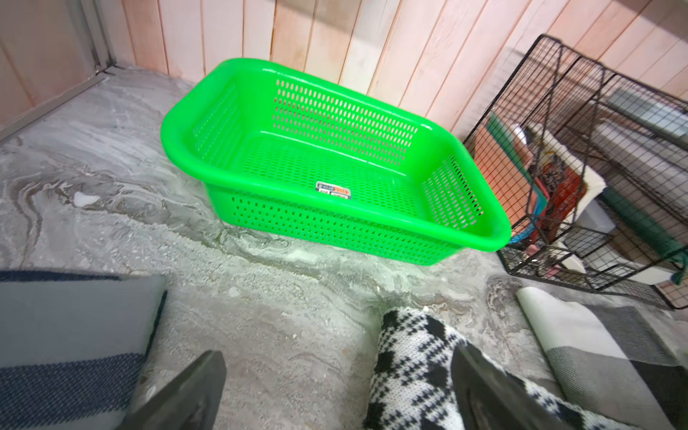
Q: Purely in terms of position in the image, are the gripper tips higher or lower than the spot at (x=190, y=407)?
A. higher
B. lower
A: A
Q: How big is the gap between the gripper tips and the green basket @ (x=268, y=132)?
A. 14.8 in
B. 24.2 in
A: A
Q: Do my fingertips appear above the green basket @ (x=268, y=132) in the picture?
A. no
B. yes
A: A
